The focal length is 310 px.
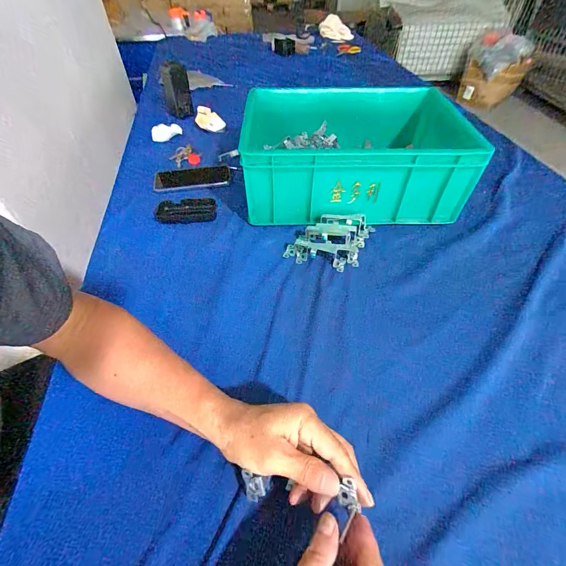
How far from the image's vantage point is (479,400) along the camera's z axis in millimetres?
382

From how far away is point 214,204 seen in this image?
0.617 metres

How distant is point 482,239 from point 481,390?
0.955 ft

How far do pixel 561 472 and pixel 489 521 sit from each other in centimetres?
9.9

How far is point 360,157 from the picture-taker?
1.579 feet

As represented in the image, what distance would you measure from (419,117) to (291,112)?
279mm

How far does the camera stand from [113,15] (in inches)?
66.95

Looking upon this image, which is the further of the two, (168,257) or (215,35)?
(215,35)

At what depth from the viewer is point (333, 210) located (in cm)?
57.1

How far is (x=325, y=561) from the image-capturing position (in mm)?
230

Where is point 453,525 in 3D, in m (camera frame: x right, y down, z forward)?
(0.165, 0.234, 0.298)

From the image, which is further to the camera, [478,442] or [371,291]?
[371,291]

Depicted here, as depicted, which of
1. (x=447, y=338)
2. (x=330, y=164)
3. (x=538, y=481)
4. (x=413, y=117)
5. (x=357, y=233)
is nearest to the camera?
(x=538, y=481)

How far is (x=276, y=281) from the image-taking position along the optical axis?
0.545 meters

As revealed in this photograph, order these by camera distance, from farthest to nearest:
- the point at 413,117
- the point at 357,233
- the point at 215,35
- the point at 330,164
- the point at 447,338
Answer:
the point at 215,35 > the point at 413,117 > the point at 357,233 > the point at 330,164 > the point at 447,338

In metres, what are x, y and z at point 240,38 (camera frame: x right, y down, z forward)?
(-0.200, -1.152, 1.455)

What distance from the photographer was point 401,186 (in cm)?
52.8

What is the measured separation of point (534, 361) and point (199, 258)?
0.535 metres

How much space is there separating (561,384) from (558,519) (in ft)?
0.517

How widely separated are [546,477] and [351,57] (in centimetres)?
158.4

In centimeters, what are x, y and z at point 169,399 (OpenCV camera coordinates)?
(-11.9, 12.2, 32.3)

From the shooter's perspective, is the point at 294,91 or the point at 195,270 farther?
the point at 294,91

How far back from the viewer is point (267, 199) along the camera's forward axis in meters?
0.547
